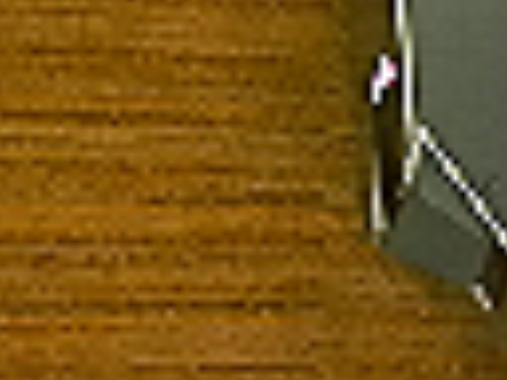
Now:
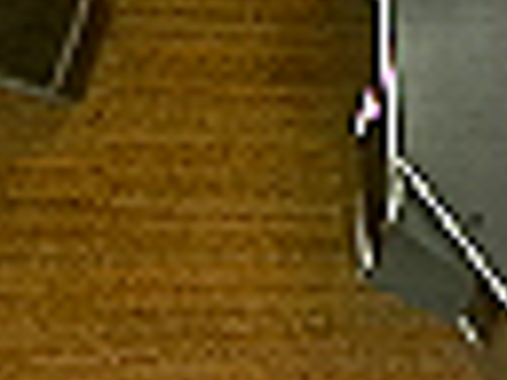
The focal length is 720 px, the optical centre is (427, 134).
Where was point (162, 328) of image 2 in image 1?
[221, 157]
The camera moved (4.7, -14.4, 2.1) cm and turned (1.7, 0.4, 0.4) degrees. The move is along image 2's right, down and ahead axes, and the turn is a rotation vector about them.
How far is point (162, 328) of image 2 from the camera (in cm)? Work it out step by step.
Match in image 1: (221, 157)
Lens distortion: small
Without the rotation = (221, 157) rotated by (-1.7, -0.4, -0.4) degrees = (215, 180)
Parallax in y = 180 - 328 = -148 px
Pixels from centre = 180 - 134 = 46 px
Depth = (focal length * move down - pixels from centre * move ahead) / parallax = (720 * (-14.4) - 46 * 2.1) / (-148) = (-10368 - 96.6) / (-148) = -10464.6 / (-148) = 70.7 cm
